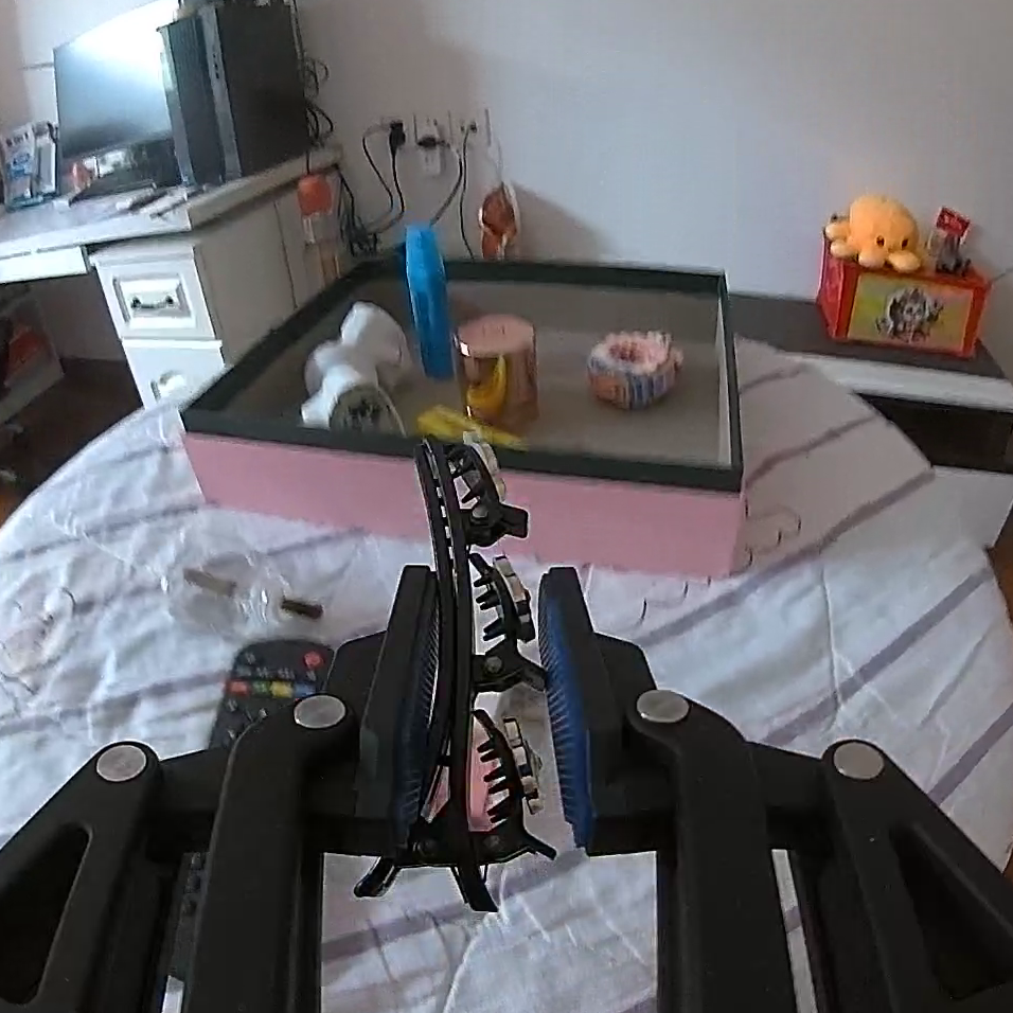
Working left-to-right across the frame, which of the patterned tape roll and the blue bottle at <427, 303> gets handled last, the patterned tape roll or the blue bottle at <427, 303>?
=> the patterned tape roll
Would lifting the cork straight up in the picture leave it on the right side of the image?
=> no
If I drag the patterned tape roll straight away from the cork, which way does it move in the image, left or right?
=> right
